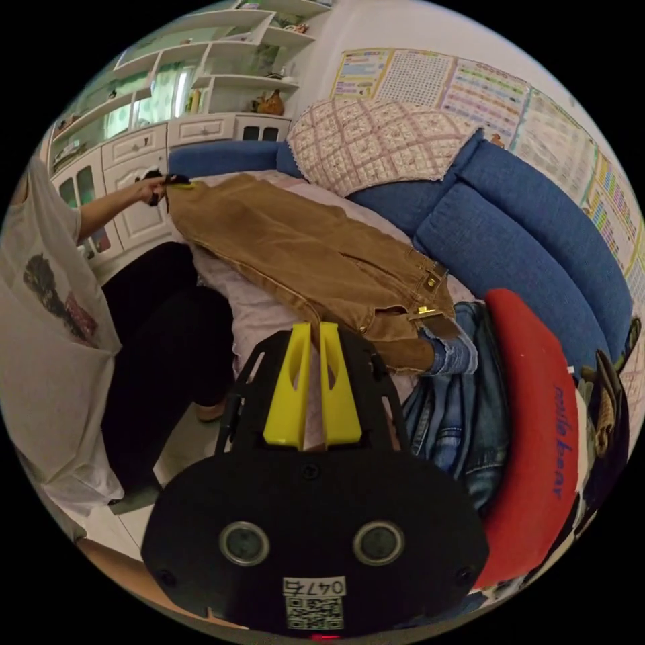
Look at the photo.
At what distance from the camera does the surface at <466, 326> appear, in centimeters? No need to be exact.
45 centimeters

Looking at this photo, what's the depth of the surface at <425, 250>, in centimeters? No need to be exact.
104 centimeters

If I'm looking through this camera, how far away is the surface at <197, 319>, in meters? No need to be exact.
0.48 meters

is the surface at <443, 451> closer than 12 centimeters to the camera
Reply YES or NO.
NO

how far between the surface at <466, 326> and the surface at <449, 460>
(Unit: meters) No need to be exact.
0.36 meters

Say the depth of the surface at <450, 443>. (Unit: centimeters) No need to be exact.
28 centimeters

